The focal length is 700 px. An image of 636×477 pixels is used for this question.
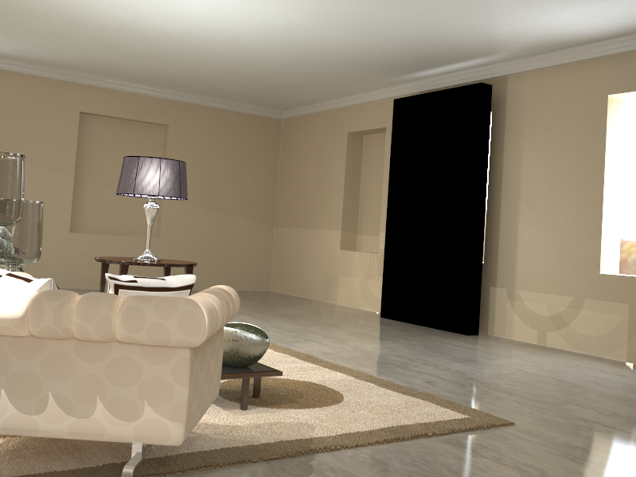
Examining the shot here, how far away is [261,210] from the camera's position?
9.08m

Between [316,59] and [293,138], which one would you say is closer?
[316,59]

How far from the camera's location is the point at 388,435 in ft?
8.85

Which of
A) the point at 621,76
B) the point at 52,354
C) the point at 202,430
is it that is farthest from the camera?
the point at 621,76

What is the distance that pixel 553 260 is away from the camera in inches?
218

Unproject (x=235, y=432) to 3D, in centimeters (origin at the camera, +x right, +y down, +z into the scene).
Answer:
(-30, 70, 261)

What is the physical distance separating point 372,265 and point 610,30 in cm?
342

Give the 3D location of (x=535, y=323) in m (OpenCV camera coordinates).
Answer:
(1.75, 0.68, 5.66)

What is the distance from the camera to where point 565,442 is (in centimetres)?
280

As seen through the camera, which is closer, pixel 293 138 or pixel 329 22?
pixel 329 22

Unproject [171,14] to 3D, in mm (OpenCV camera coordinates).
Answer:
(-1127, -1720, 5370)

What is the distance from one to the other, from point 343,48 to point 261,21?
2.87 ft

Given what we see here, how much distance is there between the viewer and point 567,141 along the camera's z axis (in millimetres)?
5471

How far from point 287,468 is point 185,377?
58 centimetres

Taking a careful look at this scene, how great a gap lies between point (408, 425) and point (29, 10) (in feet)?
14.9

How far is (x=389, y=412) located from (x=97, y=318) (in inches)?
61.1

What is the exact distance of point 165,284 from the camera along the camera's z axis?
2097mm

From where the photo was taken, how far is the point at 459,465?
7.97 ft

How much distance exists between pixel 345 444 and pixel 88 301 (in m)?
1.12

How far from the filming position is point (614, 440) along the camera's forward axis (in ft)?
9.40

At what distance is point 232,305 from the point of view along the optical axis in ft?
7.60

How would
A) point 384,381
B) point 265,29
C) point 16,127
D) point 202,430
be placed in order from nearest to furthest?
point 202,430
point 384,381
point 265,29
point 16,127

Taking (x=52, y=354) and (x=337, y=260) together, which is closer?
(x=52, y=354)
